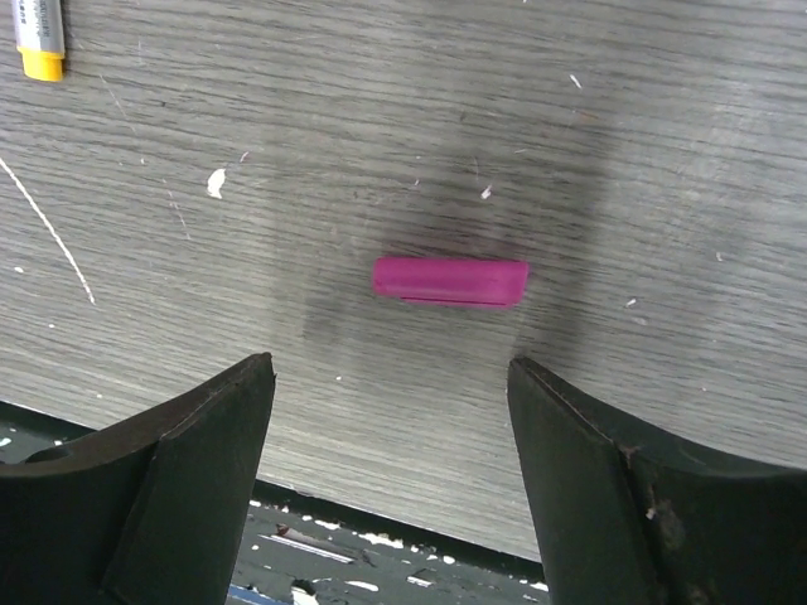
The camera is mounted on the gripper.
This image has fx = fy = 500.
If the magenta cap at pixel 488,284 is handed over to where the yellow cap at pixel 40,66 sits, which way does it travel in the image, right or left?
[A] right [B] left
[B]
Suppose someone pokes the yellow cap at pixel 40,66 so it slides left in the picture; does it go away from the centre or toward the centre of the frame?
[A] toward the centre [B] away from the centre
[B]
